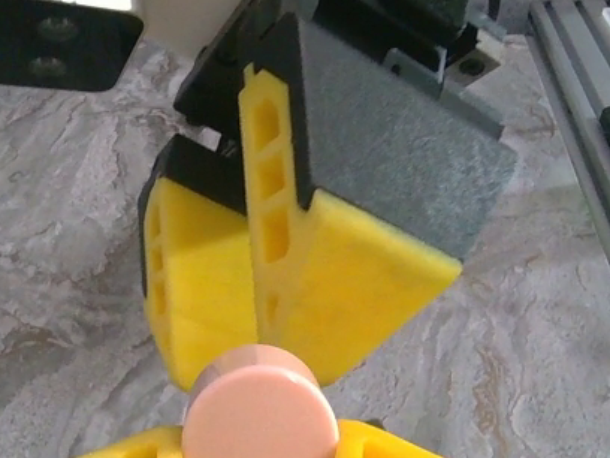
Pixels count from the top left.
The picture puts the surface at (395, 277) at a depth of 11 cm.
Going straight from the surface at (5, 322) to the surface at (461, 446) covers 28 cm.
Subtracting the depth of the surface at (370, 98) from that of the surface at (482, 300) gives 24 cm.
Of the surface at (5, 322) and the surface at (461, 446), the camera is closer to the surface at (461, 446).
